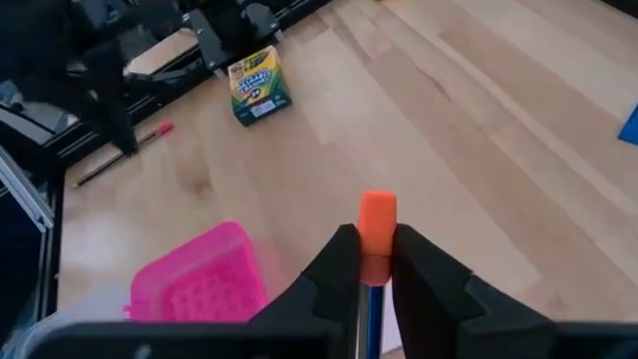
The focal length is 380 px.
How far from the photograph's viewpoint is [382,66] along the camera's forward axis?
469mm

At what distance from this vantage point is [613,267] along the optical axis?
26.8cm

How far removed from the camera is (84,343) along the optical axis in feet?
0.12

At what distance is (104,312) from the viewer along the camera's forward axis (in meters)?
0.44

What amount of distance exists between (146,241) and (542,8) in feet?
1.76

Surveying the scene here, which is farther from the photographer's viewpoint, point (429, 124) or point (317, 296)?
point (429, 124)

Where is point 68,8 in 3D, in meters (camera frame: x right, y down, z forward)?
(-0.153, -0.104, 0.241)

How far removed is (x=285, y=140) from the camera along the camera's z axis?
46.7cm

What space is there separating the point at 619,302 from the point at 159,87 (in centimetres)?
60.1

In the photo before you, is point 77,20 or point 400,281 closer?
point 400,281

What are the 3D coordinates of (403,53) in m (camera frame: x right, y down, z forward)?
(0.104, -0.154, 0.467)

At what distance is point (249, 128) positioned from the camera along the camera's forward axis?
505 millimetres

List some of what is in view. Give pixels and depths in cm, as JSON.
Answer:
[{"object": "crayon box", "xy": [257, 84], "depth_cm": 49.4}]

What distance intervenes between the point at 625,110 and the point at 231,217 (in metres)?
0.40

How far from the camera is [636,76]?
13.21 inches

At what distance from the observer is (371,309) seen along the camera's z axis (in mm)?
102

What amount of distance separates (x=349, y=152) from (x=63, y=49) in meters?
0.26

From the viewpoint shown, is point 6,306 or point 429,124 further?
point 6,306
